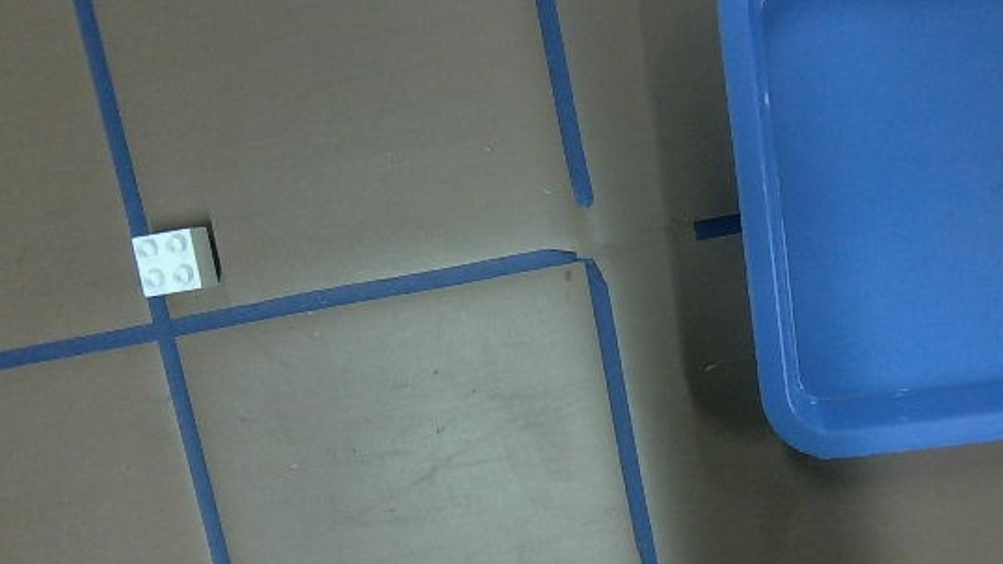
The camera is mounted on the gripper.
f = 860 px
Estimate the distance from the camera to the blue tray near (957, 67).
Measured from the camera, the blue tray near (957, 67) is 44.5 centimetres away.
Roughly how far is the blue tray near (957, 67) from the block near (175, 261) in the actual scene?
The segment joining the blue tray near (957, 67) and the block near (175, 261) has a length of 43.0 centimetres.
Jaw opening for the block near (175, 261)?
For the block near (175, 261), the width is 4.1 centimetres.
